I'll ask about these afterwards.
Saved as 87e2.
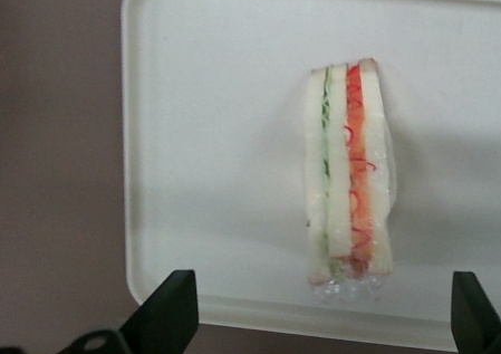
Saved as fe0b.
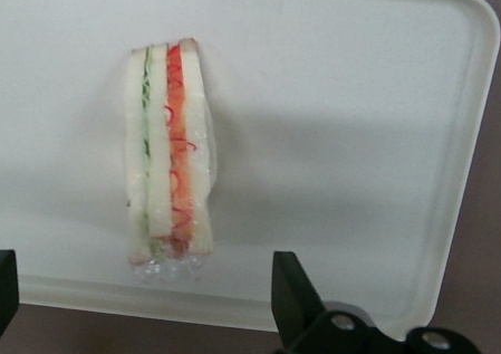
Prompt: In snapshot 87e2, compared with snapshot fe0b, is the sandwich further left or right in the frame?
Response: Right.

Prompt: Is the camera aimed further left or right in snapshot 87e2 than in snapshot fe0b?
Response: Left.

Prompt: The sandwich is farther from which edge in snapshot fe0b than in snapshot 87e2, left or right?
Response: Right.

